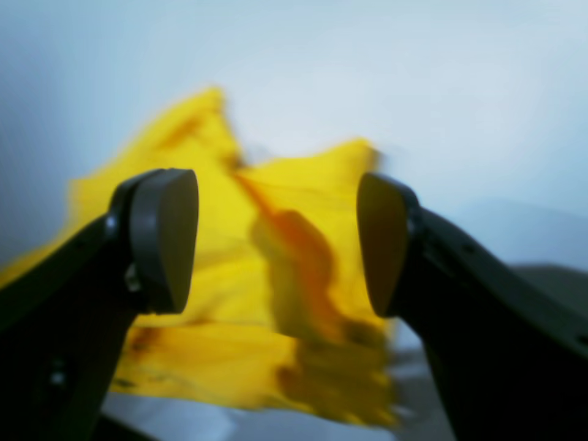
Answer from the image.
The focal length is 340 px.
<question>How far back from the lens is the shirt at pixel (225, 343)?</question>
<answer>22.9cm.</answer>
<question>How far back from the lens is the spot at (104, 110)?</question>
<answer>28.3cm.</answer>
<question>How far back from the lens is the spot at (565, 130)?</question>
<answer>12.8cm.</answer>
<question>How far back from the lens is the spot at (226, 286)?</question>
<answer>22.0cm.</answer>
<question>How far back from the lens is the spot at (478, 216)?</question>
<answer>14.6cm.</answer>
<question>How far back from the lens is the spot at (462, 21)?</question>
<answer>14.0cm.</answer>
